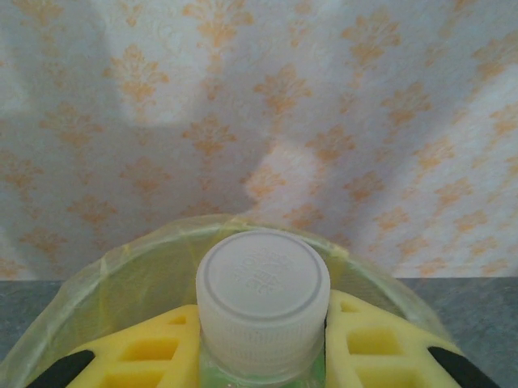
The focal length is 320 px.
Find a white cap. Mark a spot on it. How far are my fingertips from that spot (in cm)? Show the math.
Where the fingertips would meet: pixel (259, 312), depth ≈ 9.4 cm
White cap: pixel (263, 283), depth ≈ 6.8 cm
Forward = object depth - fingertip depth = 6.8 - 9.4 = -2.6 cm
Right of the fingertips ≈ 0.1 cm
Down from the fingertips ≈ -1.6 cm
Total distance = sqrt(forward^2 + right^2 + down^2) = sqrt((-2.6)^2 + 0.1^2 + (-1.6)^2) = 3.1 cm
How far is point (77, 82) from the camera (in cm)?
29.5
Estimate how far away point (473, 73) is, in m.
0.333
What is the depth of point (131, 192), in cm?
39.5
